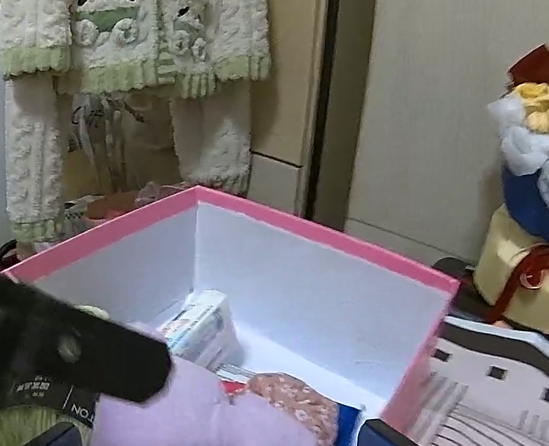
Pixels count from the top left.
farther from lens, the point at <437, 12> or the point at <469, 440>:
The point at <437, 12>
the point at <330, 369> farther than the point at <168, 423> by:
0.157 meters
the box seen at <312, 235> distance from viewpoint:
0.343 meters
